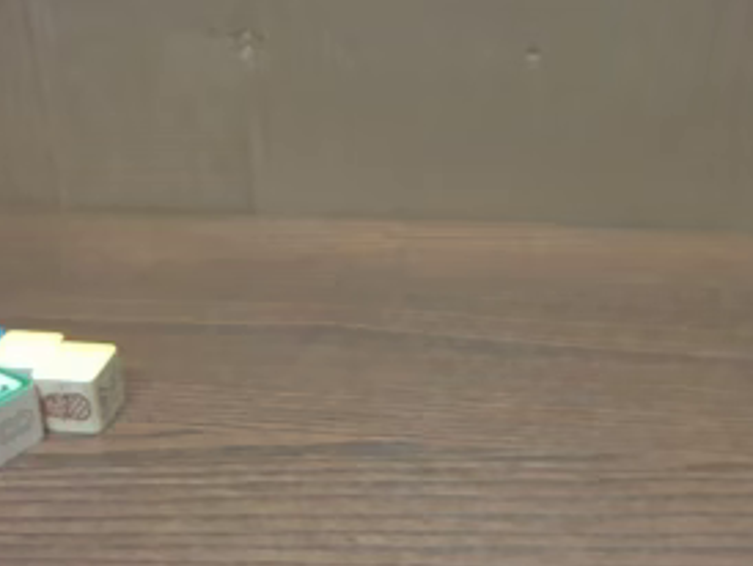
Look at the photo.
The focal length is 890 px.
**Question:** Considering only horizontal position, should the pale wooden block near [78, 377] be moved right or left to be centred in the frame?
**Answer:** right

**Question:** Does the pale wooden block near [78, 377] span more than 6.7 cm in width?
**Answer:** nope

